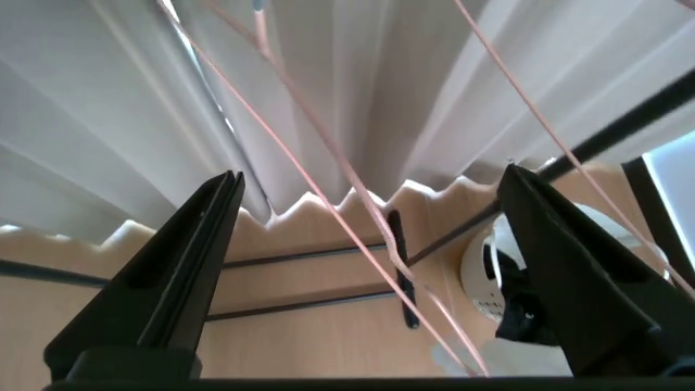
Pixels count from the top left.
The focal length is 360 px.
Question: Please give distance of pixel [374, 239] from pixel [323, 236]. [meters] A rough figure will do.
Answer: Around 0.19m

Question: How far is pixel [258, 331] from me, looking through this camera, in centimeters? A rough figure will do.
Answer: Around 116cm

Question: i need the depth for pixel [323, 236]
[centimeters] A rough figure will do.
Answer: Around 131cm

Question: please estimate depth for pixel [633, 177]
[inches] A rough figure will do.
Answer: Around 52in

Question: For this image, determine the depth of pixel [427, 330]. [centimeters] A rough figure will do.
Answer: Around 119cm

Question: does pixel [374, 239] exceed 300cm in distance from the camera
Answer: No

